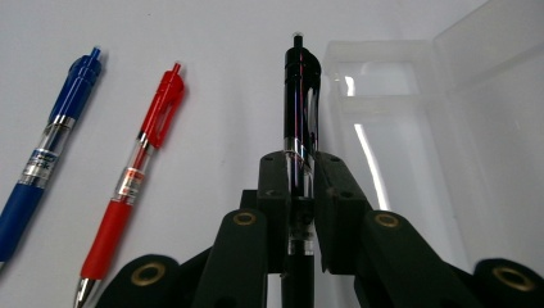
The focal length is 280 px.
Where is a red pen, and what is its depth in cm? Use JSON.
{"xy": [137, 168], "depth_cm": 15.7}
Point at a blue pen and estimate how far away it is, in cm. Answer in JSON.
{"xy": [46, 150], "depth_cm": 15.6}
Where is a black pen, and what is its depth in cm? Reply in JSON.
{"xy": [302, 96], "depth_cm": 10.9}
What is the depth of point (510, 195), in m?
0.17
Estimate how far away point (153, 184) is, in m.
0.16
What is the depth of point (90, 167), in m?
0.16
